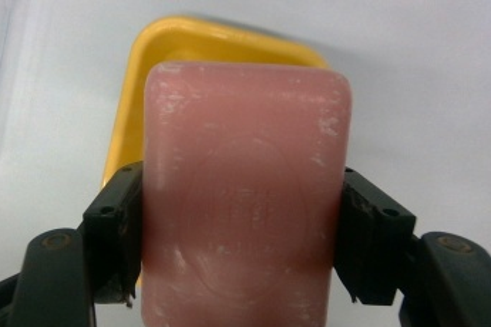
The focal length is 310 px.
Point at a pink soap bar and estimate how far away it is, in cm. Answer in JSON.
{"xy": [246, 121], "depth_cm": 6.5}
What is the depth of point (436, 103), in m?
0.161
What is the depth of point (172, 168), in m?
0.067
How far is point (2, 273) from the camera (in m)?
0.204
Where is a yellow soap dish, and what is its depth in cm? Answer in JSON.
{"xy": [180, 39], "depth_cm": 14.1}
